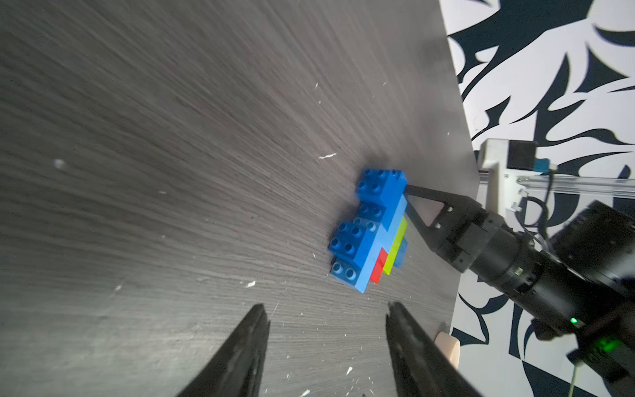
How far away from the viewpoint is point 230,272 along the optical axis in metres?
0.147

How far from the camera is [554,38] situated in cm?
39.0

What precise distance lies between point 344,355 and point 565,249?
239 mm

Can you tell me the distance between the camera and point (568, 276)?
0.670 feet

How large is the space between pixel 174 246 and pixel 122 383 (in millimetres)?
65

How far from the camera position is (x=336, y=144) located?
0.212 meters

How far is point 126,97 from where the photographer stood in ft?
0.337

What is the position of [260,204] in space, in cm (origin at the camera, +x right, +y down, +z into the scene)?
(-4.5, 0.9, 15.8)

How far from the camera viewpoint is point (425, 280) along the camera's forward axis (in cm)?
43.9

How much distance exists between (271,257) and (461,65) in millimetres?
553

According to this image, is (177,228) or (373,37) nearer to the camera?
(177,228)

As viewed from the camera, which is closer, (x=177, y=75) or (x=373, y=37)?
(x=177, y=75)

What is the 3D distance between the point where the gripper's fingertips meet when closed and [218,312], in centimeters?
8.6

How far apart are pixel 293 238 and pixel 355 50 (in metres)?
0.180

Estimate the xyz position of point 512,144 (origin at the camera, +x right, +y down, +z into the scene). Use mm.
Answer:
(198, -46, 232)

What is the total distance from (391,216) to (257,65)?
0.173 meters

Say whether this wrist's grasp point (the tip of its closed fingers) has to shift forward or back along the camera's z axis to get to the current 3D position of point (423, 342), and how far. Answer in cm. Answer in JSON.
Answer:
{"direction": "back", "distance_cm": 2.5}

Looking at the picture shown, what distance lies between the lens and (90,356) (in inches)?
4.01

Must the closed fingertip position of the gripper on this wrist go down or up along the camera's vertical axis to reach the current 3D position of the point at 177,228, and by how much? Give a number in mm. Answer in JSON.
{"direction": "up", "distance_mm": 31}

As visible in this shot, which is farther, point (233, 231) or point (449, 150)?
point (449, 150)

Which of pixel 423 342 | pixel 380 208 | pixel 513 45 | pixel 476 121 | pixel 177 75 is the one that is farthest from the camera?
pixel 476 121

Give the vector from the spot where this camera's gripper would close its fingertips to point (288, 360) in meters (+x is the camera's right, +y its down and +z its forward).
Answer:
(-0.031, 0.087, 0.096)

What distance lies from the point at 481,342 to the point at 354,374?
0.576 metres

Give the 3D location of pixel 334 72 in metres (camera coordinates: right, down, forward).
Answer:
(0.010, -0.100, 0.201)

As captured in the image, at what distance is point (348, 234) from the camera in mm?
217

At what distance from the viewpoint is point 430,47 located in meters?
0.355

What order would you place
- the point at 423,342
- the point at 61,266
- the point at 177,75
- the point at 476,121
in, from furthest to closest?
the point at 476,121
the point at 177,75
the point at 61,266
the point at 423,342
